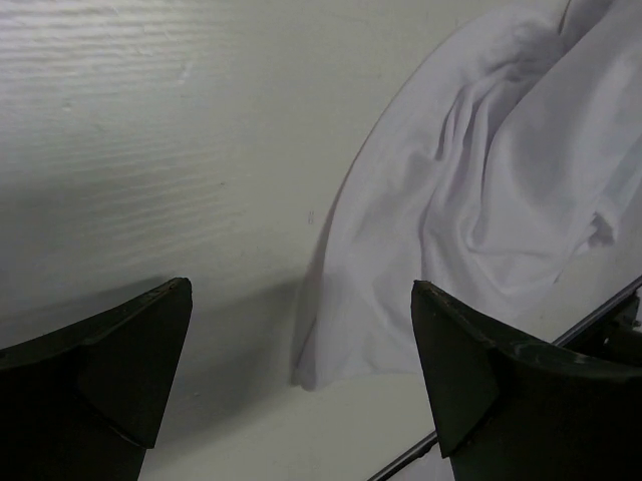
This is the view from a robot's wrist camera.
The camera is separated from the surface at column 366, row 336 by twenty-four centimetres.
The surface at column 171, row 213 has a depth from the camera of fifteen centimetres.
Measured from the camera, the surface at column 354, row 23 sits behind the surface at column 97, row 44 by five centimetres.
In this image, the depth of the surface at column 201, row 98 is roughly fifteen centimetres.
